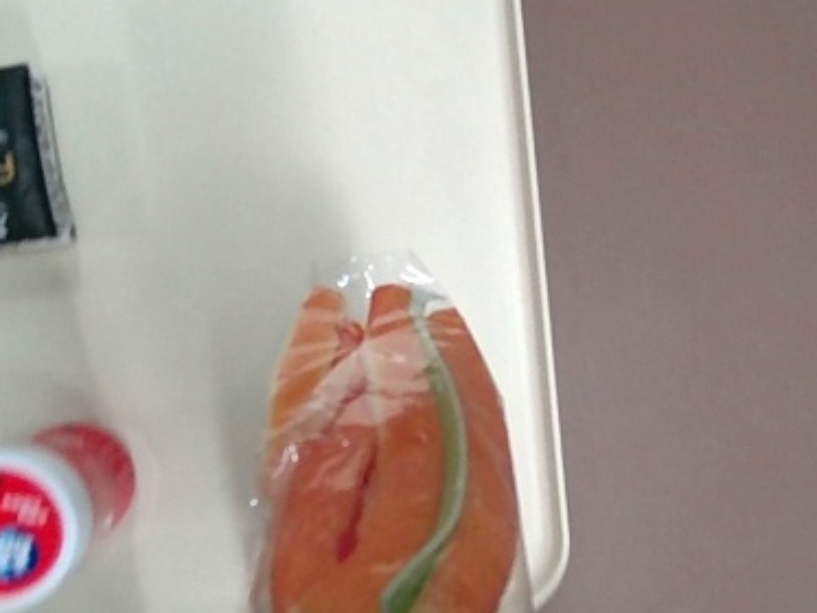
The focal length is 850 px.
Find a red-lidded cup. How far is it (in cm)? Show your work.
Pixel: (7, 519)
Opposite edges: (2, 449), (51, 592)
Size in pixels = √((51 − 2)² + (592 − 449)²) = 151 px
Real size ≈ 5.2 cm
Depth = focal length × real size ÷ size in pixels = 850 × 5.2 ÷ 151 = 29.3 cm
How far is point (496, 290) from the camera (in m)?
0.382
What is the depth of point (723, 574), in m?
0.397
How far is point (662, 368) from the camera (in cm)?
39.2
